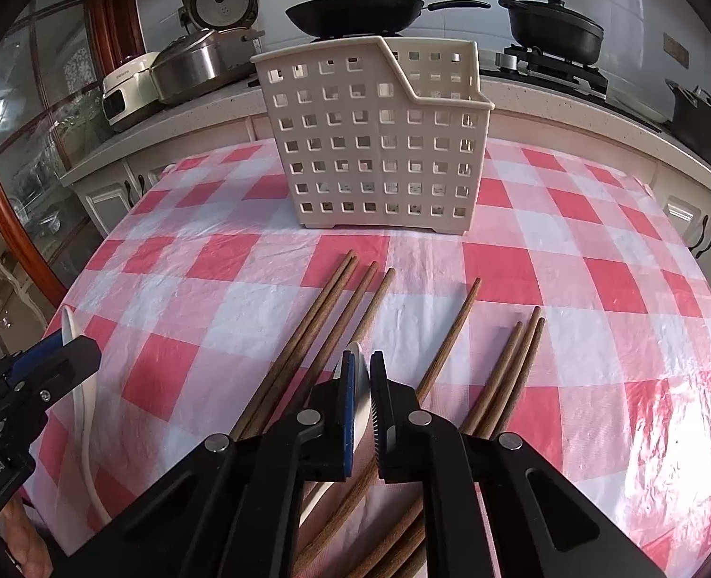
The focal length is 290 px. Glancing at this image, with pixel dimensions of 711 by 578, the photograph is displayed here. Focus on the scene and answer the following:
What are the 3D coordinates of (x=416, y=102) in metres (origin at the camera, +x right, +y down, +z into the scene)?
(0.035, -0.109, 0.143)

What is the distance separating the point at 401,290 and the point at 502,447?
0.133 metres

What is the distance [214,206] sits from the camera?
299 millimetres

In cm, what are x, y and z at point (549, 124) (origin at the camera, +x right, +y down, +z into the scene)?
(28.0, -23.9, 30.2)

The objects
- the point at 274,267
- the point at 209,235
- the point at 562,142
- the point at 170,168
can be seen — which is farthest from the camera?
the point at 170,168

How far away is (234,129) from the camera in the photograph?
41.5 cm

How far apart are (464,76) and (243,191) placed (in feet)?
0.856

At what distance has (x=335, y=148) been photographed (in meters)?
0.181

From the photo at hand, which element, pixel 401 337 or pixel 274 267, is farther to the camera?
pixel 274 267

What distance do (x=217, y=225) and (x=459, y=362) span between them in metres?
0.255

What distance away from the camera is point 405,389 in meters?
0.097

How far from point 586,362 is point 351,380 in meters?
0.148

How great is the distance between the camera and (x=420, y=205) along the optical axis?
0.204 m

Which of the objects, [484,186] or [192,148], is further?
[192,148]

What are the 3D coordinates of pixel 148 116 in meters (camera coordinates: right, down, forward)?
(-0.649, -0.539, 0.617)

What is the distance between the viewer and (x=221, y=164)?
1.278 feet

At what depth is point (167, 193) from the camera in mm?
358

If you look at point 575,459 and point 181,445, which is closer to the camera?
point 575,459

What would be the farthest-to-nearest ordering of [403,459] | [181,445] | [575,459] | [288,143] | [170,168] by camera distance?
[170,168]
[288,143]
[181,445]
[575,459]
[403,459]

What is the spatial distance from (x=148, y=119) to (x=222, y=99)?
47.8cm

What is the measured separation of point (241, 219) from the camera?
0.883ft

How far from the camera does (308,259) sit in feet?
0.712

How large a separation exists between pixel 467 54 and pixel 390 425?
0.242 meters
